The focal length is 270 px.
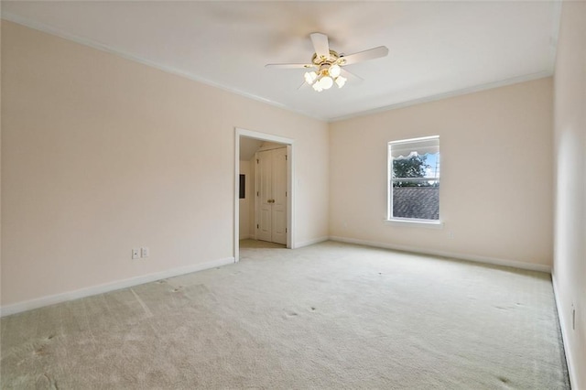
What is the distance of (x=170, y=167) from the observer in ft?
11.9

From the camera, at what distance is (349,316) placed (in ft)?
8.15

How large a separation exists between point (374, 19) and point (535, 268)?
4015 mm

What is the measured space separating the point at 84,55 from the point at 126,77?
418 millimetres

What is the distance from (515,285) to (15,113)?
5628 mm

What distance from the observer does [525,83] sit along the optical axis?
3900mm

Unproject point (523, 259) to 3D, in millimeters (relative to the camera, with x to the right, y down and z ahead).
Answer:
(3357, 941, 3957)

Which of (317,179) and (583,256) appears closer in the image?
(583,256)

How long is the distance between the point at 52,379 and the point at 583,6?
3562 mm

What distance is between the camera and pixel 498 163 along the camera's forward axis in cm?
411

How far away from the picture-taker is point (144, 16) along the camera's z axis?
99.4 inches

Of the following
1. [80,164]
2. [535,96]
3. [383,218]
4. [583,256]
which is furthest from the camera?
[383,218]

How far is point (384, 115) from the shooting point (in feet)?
17.7

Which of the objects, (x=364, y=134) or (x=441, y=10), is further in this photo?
(x=364, y=134)

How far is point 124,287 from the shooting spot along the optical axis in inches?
125

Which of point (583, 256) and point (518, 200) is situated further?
point (518, 200)

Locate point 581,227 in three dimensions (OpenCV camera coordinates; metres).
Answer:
(1.53, 0.17, 1.44)

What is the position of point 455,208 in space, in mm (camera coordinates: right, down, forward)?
(2722, 222, 4547)

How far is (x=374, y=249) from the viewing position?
5262 millimetres

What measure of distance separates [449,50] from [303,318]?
3.32 meters

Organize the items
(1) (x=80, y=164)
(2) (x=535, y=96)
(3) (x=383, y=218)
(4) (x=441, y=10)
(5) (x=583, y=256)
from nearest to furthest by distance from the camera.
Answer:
(5) (x=583, y=256)
(4) (x=441, y=10)
(1) (x=80, y=164)
(2) (x=535, y=96)
(3) (x=383, y=218)

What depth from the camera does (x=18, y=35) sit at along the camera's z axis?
256 centimetres

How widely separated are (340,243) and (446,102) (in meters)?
3.32
